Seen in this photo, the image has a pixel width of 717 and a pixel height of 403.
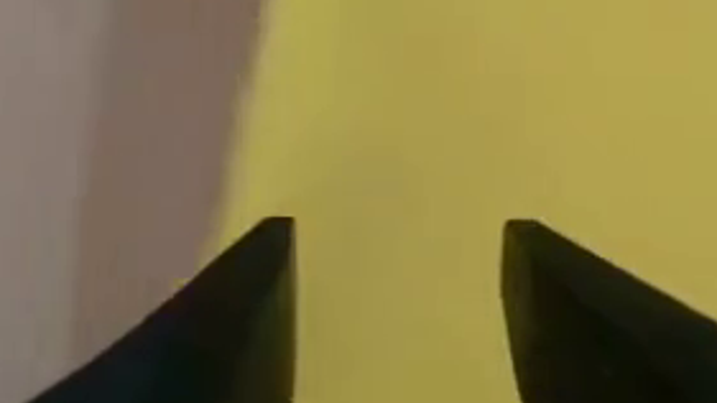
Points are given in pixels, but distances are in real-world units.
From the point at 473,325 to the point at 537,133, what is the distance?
5.1 cm

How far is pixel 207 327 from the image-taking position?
0.075 metres

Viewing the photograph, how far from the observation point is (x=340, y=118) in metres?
0.198

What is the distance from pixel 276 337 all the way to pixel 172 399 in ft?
0.102

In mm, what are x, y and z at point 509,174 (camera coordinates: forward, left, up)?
(199, -36, 7)

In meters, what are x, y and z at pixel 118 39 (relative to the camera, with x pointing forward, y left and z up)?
(0.198, 0.059, 0.040)

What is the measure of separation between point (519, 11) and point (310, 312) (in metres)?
0.096

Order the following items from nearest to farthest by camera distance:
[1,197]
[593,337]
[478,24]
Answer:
1. [593,337]
2. [1,197]
3. [478,24]

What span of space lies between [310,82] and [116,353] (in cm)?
13.7

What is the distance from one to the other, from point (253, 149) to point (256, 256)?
10.3 cm

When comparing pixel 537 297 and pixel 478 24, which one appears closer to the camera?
pixel 537 297

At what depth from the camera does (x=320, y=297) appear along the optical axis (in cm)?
18.3

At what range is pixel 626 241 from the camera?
197 mm

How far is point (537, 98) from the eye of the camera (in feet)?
0.679

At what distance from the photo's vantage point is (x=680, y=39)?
8.59 inches

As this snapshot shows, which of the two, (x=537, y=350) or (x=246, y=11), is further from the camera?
(x=246, y=11)

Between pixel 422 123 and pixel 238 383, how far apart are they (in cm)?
13.5

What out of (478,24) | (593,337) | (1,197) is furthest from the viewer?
(478,24)

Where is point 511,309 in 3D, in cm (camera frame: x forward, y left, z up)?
(10.2, -1.8, -1.3)

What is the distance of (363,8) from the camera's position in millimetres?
209

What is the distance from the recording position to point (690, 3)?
0.222 meters

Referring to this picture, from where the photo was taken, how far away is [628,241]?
197mm
